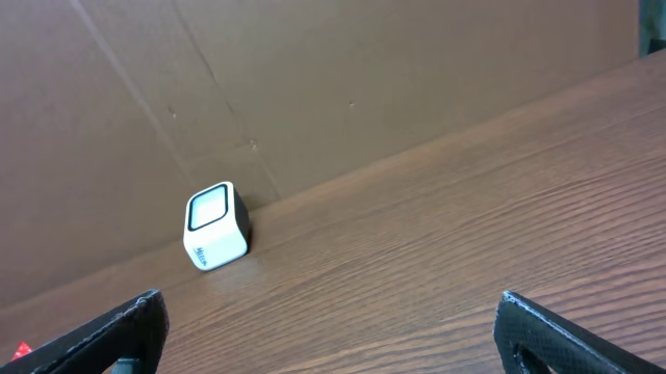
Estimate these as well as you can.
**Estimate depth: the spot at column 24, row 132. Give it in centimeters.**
Approximately 61.0cm.

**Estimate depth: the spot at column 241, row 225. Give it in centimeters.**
Approximately 54.2cm.

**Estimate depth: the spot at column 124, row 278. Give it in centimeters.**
Approximately 64.2cm.

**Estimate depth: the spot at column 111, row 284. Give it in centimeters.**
Approximately 64.8cm.

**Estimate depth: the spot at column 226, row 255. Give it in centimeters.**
Approximately 52.3cm.

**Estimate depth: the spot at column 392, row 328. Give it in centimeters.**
Approximately 30.6cm.

